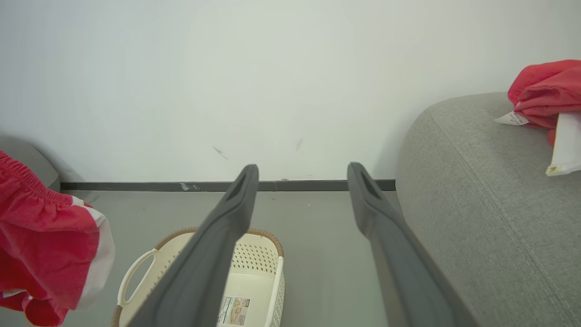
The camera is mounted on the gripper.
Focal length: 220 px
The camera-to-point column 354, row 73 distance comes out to 46.2 centimetres.
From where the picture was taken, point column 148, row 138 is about 67.1 centimetres away.
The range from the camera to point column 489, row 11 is 35.7 centimetres.
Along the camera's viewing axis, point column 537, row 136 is 24.4 centimetres out.
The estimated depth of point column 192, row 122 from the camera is 60.7 centimetres.
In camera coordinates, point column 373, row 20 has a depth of 39.6 centimetres.
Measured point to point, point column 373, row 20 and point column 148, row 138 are 66.7 centimetres apart.
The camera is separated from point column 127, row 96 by 58.2 centimetres.
